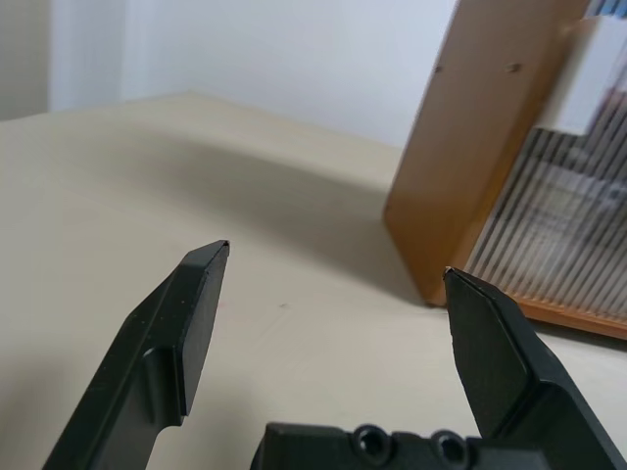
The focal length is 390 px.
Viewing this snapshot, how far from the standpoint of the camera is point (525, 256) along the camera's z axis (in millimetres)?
233

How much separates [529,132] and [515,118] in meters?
0.011

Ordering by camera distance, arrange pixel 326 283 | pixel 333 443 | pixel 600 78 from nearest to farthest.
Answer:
1. pixel 333 443
2. pixel 600 78
3. pixel 326 283

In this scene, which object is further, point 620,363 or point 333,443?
point 620,363

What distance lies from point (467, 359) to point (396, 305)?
14.5cm

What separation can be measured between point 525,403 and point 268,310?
144mm

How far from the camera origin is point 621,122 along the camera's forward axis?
203 mm

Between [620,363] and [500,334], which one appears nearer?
[500,334]

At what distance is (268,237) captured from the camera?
27.4 cm

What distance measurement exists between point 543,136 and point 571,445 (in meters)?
0.180

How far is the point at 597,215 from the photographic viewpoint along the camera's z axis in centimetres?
21.7

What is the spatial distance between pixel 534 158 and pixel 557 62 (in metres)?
0.047

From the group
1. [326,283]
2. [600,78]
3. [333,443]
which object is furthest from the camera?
[326,283]

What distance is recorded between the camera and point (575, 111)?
0.182 m

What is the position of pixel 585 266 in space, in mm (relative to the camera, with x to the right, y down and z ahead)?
(167, 19, 234)

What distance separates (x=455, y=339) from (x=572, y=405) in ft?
0.123

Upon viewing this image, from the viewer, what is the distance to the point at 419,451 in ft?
0.198

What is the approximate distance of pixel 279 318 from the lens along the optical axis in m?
0.197

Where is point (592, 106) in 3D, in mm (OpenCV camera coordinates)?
(133, -62, 181)

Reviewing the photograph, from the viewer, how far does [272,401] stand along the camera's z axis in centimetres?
14.8

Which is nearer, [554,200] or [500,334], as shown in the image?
[500,334]

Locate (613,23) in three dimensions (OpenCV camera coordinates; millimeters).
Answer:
(133, -94, 168)

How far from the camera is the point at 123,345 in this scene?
0.216 feet
